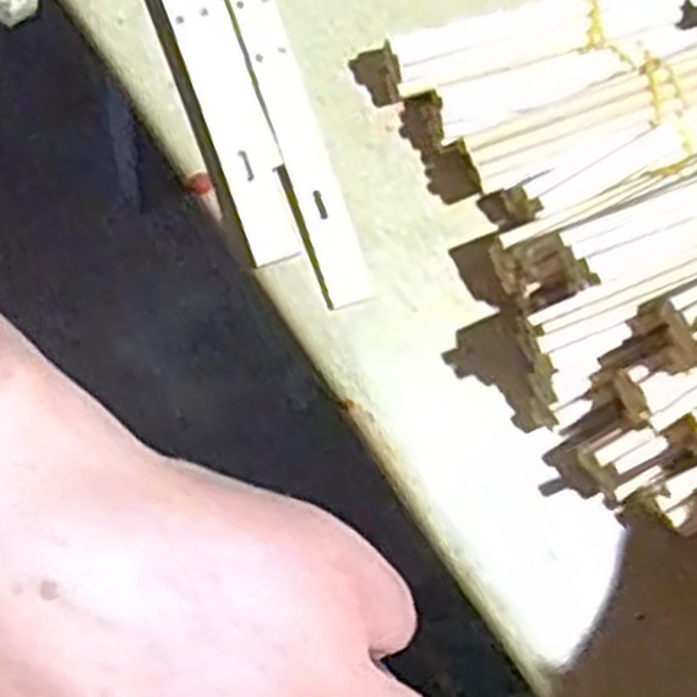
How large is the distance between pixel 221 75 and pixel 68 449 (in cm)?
18.8

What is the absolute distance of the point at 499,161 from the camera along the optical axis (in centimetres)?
34.9

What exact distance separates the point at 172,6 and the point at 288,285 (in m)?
0.104

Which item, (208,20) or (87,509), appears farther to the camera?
(208,20)

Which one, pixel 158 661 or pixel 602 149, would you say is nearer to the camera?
pixel 158 661

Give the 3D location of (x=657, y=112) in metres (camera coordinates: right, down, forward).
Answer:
(0.097, -0.075, 0.345)

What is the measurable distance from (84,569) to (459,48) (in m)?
0.237

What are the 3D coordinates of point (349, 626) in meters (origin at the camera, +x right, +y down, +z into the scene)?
(0.000, 0.057, 0.210)

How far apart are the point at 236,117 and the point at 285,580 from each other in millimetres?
188

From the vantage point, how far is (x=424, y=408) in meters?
0.346

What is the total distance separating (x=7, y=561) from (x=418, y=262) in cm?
20.4

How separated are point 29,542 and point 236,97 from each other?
0.202 meters

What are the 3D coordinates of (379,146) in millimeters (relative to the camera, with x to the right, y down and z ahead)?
(10, -70, 361)

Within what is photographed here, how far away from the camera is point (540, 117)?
34.9 cm

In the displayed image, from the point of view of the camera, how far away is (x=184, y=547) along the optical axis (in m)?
0.200

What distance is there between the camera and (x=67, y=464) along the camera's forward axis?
195 millimetres

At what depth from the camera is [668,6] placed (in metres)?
0.371

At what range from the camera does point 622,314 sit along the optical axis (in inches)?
12.72

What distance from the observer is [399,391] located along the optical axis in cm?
34.5

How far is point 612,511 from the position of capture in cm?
34.8

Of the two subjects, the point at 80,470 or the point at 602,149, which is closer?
the point at 80,470
